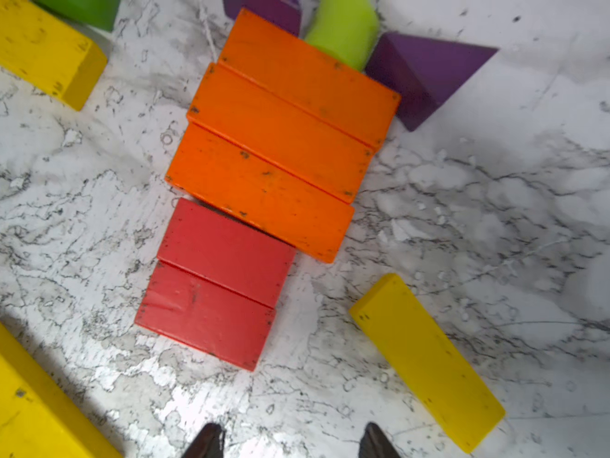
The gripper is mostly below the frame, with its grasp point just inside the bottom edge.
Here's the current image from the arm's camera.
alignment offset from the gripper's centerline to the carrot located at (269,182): 1.3 centimetres left, 5.6 centimetres up
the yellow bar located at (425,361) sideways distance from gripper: 6.5 centimetres right
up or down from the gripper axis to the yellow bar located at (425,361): down
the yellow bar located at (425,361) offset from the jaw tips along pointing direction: 5.8 centimetres
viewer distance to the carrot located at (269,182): 15.1 centimetres
